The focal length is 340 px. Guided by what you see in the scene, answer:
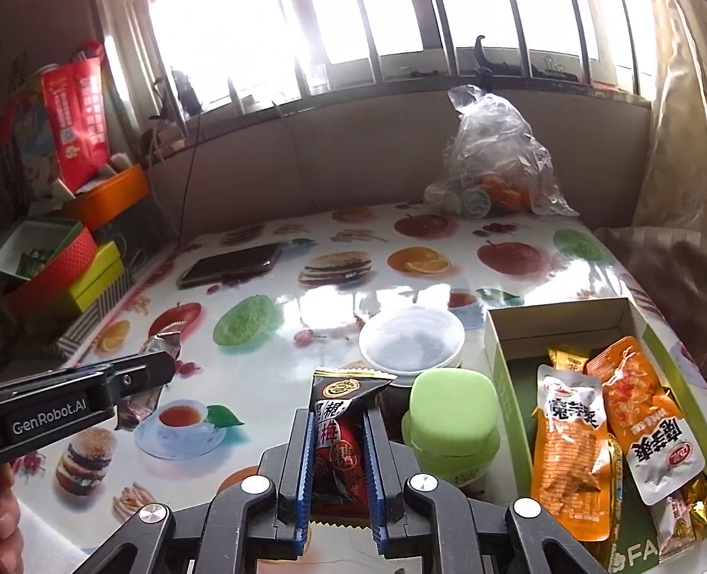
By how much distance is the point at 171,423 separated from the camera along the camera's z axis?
258mm

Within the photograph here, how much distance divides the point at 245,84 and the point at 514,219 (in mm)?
557

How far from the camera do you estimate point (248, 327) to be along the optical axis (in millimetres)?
358

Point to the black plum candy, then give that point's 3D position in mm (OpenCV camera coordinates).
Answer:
[344,435], at (-3, 46, 98)

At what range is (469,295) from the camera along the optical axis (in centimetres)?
33.5

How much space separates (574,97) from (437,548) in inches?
28.48

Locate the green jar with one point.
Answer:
(451, 424)

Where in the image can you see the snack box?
(506, 336)

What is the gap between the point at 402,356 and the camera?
201 millimetres

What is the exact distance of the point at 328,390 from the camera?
0.120 m

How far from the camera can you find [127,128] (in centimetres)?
60.7

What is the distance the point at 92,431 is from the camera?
0.844 feet

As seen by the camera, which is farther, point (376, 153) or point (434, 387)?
point (376, 153)

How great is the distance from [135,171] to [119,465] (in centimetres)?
61.1

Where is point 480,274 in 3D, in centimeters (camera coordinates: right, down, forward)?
(14.2, -1.7, 36.4)

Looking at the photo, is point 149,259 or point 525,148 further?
point 149,259

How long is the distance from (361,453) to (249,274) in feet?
1.346

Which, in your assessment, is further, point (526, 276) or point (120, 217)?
point (120, 217)

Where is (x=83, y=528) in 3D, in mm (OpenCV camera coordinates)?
(-231, 198, 162)

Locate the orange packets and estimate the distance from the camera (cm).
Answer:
[569, 468], 13.6 cm

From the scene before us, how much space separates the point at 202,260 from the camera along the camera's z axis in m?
0.543
